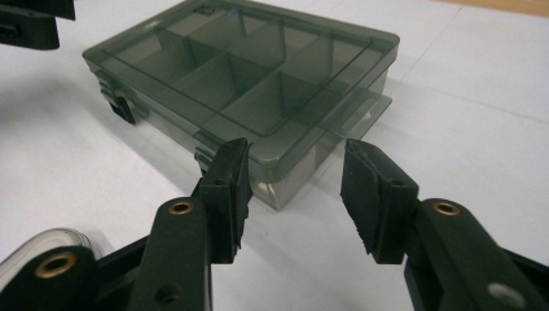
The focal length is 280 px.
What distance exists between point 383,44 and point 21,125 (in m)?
0.30

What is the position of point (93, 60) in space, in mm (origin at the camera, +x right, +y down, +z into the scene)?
(-135, -71, 210)

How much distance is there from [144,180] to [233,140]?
115 mm

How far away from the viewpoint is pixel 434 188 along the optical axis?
0.16 metres

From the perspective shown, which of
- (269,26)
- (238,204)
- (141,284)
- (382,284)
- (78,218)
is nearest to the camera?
(141,284)

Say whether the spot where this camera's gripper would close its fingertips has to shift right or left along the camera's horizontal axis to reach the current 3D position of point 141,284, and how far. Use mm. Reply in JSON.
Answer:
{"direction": "left", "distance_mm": 32}

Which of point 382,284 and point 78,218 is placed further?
point 78,218

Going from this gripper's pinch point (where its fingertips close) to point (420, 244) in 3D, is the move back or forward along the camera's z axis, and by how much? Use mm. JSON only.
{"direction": "back", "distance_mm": 45}

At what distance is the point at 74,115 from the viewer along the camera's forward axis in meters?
0.24

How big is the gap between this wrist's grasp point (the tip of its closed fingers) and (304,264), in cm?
5.6

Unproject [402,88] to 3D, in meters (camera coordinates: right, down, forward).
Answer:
(0.100, -0.052, 0.218)

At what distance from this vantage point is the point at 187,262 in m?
0.05

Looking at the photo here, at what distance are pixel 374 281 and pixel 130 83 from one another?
0.605 feet

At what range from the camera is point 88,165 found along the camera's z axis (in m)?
0.20

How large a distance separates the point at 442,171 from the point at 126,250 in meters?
0.17

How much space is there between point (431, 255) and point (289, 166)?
3.21 inches

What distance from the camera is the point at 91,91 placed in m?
0.27

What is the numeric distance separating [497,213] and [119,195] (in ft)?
0.72

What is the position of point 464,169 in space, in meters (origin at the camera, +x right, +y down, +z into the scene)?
(0.113, 0.008, 0.166)

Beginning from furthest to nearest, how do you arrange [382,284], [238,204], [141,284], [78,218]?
[78,218], [382,284], [238,204], [141,284]

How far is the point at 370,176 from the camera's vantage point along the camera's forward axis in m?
0.08

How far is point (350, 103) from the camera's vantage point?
0.521 ft

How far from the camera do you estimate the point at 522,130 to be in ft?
0.59

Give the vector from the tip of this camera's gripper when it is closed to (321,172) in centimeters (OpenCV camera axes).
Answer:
(2.1, 0.4, 6.3)

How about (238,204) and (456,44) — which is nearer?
(238,204)

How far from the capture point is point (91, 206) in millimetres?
178

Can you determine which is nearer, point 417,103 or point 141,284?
point 141,284
